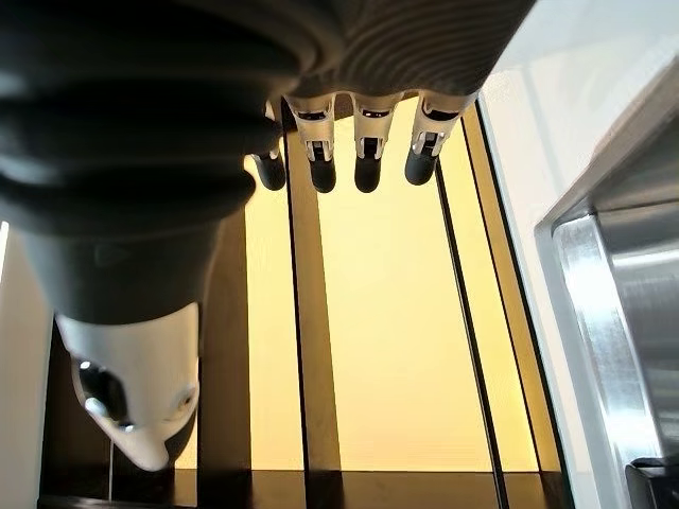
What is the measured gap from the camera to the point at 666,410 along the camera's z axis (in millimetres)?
243

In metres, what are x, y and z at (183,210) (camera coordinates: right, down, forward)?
(-0.025, -0.011, 0.060)

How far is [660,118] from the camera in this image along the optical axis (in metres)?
0.162

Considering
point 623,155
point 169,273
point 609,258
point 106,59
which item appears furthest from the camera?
point 609,258

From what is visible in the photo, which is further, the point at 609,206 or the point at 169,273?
the point at 609,206

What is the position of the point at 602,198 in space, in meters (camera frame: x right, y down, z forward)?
(0.207, -0.053, 0.249)

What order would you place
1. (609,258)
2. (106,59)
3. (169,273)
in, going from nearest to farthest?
1. (106,59)
2. (169,273)
3. (609,258)

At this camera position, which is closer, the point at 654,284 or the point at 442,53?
the point at 442,53

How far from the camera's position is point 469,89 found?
3.59 inches

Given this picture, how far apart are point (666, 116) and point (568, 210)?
11.9 cm

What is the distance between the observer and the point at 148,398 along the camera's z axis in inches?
3.04

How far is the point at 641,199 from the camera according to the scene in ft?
0.800

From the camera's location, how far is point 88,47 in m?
0.043

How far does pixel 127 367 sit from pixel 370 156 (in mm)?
139

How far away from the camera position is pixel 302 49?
0.189ft

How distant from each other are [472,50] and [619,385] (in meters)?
0.305

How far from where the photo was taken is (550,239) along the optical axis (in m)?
0.303

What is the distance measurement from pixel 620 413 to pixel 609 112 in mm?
223

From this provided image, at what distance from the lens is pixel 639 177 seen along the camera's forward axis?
0.215 m

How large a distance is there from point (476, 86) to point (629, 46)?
6.54 inches

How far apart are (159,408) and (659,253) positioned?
35.0 centimetres

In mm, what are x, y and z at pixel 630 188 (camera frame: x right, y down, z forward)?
(211, -57, 229)

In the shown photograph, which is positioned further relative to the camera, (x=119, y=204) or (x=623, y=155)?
(x=623, y=155)
